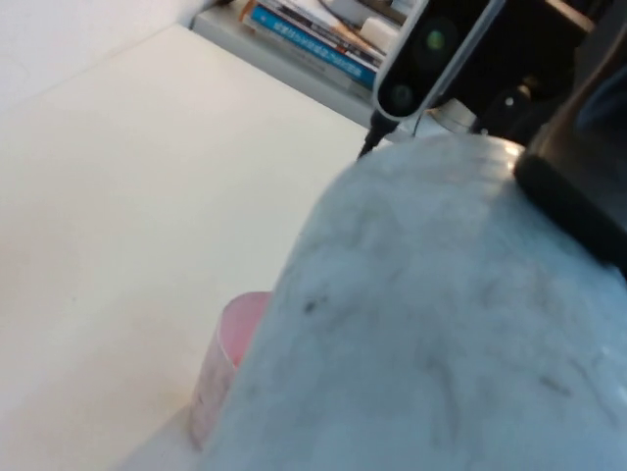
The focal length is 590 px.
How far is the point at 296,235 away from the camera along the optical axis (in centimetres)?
65.4

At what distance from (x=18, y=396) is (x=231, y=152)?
43.6 cm

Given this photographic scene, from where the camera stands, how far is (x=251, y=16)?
1089 mm

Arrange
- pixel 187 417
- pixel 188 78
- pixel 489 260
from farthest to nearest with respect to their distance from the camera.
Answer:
pixel 188 78 > pixel 187 417 > pixel 489 260

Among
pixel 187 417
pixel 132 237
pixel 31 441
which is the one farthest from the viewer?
pixel 132 237

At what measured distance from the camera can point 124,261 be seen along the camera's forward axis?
0.507 m

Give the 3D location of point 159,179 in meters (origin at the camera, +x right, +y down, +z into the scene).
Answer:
(-0.160, -0.068, 0.629)

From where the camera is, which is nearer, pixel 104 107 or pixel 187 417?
pixel 187 417

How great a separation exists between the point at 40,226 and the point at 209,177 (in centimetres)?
21.7

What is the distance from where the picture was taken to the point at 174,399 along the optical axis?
0.419 metres

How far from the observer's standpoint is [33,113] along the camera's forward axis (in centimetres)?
62.7

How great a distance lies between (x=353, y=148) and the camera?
92.0 cm

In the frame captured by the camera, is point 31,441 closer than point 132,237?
Yes

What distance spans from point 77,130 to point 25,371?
12.90 inches

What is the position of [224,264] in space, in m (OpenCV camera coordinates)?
(-0.081, 0.020, 0.561)

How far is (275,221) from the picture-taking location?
659mm

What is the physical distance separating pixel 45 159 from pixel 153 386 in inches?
10.91

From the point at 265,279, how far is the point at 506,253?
1.579 feet

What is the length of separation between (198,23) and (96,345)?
0.794 meters

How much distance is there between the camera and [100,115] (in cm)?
68.1

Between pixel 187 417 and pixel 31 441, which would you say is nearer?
pixel 31 441

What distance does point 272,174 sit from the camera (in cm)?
74.3

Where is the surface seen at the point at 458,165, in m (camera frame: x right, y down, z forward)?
(0.027, -0.014, 0.108)
